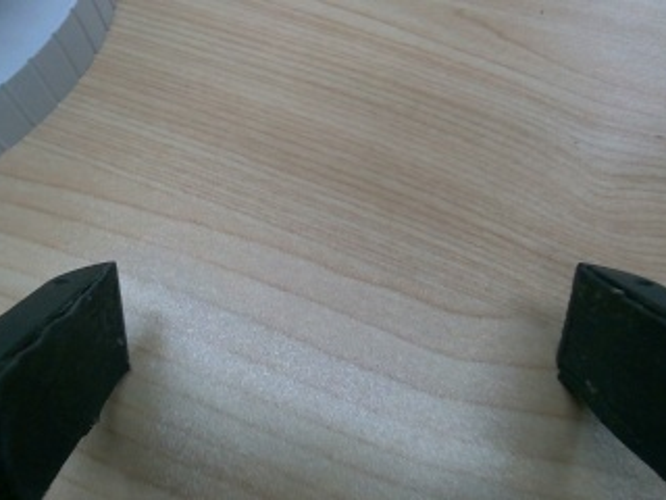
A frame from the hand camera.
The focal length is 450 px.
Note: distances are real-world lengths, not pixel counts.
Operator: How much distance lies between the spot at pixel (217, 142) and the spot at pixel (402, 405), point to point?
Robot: 79mm
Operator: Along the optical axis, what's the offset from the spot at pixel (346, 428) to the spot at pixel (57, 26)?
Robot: 25mm
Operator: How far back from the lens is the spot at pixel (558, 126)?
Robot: 127mm
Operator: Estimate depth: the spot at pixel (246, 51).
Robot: 134mm
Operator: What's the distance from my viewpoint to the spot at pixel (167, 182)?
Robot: 113mm
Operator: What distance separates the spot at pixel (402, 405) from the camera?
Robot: 93mm
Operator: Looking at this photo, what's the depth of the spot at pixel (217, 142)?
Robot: 119mm
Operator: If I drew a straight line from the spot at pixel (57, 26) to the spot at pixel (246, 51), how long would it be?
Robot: 51mm
